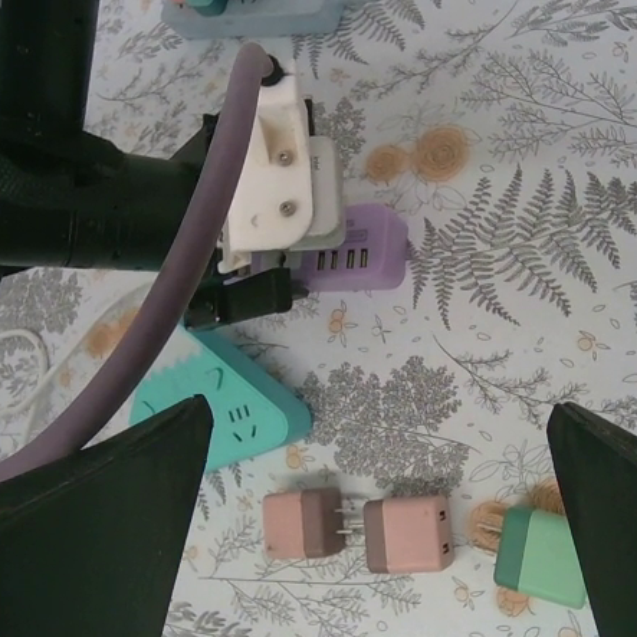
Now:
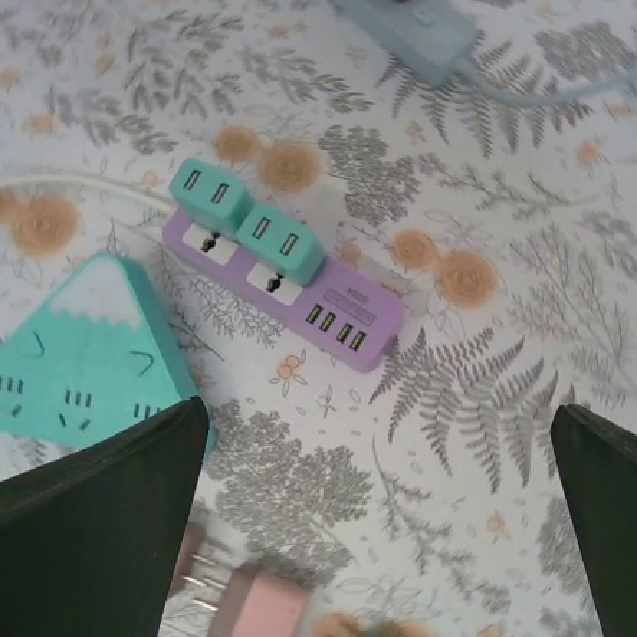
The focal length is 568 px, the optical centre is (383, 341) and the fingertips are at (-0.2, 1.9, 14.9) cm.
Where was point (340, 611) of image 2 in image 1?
[483, 501]
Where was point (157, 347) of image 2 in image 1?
[221, 360]
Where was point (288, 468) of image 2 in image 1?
[377, 401]
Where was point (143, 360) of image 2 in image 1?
[214, 374]
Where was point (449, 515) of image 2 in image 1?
[537, 360]
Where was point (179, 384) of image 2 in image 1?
[252, 380]
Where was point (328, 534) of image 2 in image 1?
[437, 438]
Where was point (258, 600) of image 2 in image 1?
[394, 521]
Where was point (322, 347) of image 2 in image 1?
[354, 288]
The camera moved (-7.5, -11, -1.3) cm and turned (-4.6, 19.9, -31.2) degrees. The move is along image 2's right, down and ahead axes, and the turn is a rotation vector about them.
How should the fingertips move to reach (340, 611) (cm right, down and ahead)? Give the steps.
Same point in image 1: (483, 501)
Lens distortion: small
Without the rotation = (483, 501) rotated by (4.6, -19.9, 31.2) degrees = (207, 433)
Disparity in y = 433 - 611 = -178 px
Pixels from centre = 433 - 341 = 92 px
Depth = (focal length · move down - pixels from centre · move ahead) / disparity = (568 · (-11) - 92 · (-1.3)) / (-178) = (-6248 - (-119.6)) / (-178) = -6128.4 / (-178) = 34.4 cm
Right of the camera ≈ -2.7 cm
Down from the camera ≈ 16.5 cm
From the fingertips = (right, down, depth) - fingertips = (-2.7, 16.5, 34.4) - (-0.2, 1.9, 14.9) = (-2.5, 14.6, 19.5) cm
Between the fingers? no
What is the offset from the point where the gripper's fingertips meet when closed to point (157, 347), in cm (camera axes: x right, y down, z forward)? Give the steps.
Same point in image 1: (221, 360)
Lens distortion: small
Without the rotation = (221, 360) rotated by (4.6, -19.9, 31.2) degrees = (13, 153)
Disparity in y = 153 - 347 = -194 px
Pixels from centre = 153 - 341 = -188 px
Depth = (focal length · move down - pixels from centre · move ahead) / disparity = (568 · (-11) - (-188) · (-1.3)) / (-194) = (-6248 - 244.4) / (-194) = -6492.4 / (-194) = 33.5 cm
Right of the camera = (x - centre x) · depth / focal length = (157 - 383) · 33.5 / 568 = -13.3 cm
Down from the camera = (y - centre y) · depth / focal length = (347 - 341) · 33.5 / 568 = 0.4 cm
From the fingertips = (right, down, depth) - fingertips = (-13.3, 0.4, 33.5) - (-0.2, 1.9, 14.9) = (-13.1, -1.5, 18.6) cm
Between the fingers? no
